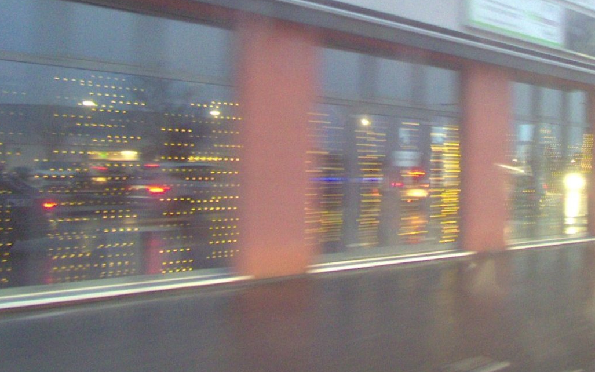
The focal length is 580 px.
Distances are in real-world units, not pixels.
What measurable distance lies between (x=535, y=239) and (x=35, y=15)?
27.5 ft

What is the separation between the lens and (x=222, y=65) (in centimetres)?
680

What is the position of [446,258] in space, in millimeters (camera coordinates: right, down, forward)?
(2159, 1000, 8201)

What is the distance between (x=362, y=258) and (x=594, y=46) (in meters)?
6.55

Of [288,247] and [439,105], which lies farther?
[439,105]

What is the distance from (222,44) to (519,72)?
5.50 metres

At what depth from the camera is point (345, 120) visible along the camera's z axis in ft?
24.8

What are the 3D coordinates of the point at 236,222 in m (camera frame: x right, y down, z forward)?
(-0.68, 0.40, 6.64)

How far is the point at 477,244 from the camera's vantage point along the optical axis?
29.0ft

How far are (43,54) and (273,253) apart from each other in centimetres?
312

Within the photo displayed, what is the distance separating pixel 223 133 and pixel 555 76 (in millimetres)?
6453

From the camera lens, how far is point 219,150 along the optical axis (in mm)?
6697

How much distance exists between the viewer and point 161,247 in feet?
20.6

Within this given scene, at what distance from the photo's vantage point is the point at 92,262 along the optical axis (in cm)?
587

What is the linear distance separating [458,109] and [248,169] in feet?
12.8

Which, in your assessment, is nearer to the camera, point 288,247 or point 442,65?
point 288,247

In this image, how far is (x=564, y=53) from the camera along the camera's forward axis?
9666mm

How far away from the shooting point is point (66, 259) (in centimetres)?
562

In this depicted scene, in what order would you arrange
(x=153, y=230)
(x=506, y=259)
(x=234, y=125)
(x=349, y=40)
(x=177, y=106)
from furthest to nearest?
1. (x=177, y=106)
2. (x=506, y=259)
3. (x=349, y=40)
4. (x=234, y=125)
5. (x=153, y=230)

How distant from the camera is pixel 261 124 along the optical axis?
6.64 metres

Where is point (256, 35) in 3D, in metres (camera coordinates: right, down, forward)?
(-0.46, -1.66, 6.57)

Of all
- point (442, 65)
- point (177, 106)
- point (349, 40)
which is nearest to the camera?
point (349, 40)

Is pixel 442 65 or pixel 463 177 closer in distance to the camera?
pixel 463 177
